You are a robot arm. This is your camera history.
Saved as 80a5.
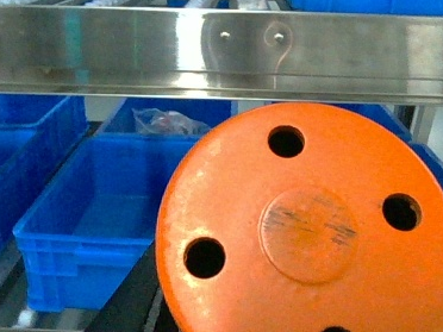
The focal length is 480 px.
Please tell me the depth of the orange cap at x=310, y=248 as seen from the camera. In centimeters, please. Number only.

6.6

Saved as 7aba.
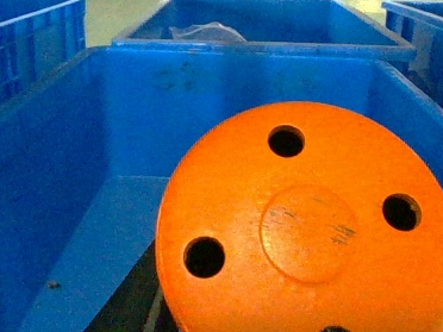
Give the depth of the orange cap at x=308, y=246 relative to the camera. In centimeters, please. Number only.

6.6

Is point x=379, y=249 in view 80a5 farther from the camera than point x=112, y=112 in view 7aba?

no

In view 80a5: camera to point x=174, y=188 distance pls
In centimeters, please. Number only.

7.5

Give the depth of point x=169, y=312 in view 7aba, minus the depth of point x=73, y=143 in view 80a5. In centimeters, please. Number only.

-140.7

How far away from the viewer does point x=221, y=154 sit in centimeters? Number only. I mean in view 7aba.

7.2

